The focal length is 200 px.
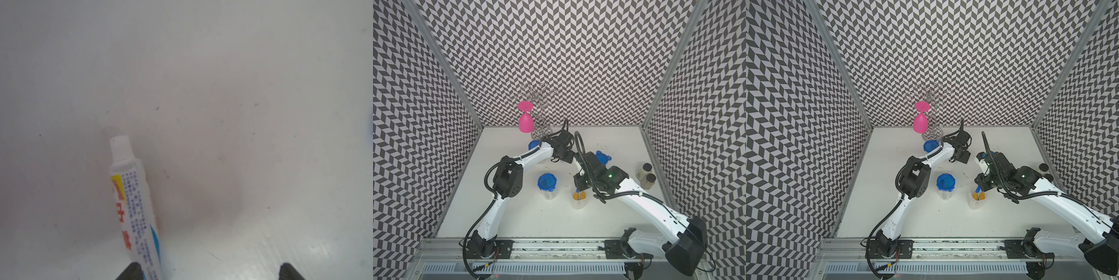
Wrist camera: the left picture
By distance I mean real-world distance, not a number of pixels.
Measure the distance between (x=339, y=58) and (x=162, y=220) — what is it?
6.10 inches

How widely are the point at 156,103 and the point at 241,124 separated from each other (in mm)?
56

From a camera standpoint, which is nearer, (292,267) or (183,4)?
(292,267)

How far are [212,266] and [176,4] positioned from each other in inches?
6.27

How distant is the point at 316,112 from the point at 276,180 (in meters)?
0.051

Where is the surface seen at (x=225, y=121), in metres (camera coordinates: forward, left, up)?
(0.129, -0.027, 0.011)

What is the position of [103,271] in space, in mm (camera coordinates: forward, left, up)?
(124, 52, -78)

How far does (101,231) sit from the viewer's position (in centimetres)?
12.5

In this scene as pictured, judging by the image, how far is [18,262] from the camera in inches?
4.92

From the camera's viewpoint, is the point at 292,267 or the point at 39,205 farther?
the point at 39,205

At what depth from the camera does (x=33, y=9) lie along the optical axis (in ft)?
0.445

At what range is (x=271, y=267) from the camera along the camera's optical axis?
0.122 meters

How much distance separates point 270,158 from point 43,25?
0.162 m

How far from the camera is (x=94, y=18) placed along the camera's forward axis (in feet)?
0.442

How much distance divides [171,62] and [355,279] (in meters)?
0.183

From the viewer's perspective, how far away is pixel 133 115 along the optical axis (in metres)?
0.130

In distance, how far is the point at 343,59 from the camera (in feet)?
0.429

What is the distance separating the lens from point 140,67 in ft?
0.434

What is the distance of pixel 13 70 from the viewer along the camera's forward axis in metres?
0.133

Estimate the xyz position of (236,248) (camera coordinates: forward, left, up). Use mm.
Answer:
(123, -33, -66)
